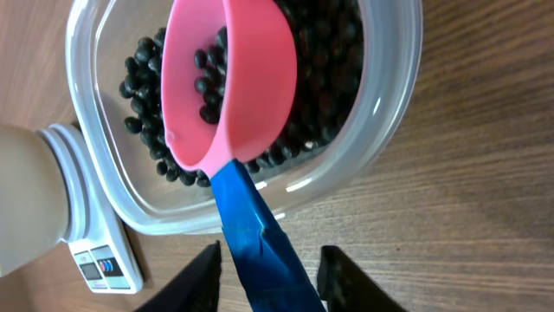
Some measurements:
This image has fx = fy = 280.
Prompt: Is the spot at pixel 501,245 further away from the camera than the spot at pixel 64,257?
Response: No.

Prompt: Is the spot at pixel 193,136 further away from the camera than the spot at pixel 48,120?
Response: No.

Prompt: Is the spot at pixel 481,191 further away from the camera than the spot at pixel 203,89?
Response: No.

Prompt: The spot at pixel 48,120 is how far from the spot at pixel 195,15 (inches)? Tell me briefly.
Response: Just about 16.4 inches.

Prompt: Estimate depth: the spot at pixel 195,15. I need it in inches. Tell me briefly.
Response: Estimated at 4.9 inches.

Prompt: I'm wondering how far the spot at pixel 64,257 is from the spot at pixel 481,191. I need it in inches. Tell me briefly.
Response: Estimated: 25.0 inches.

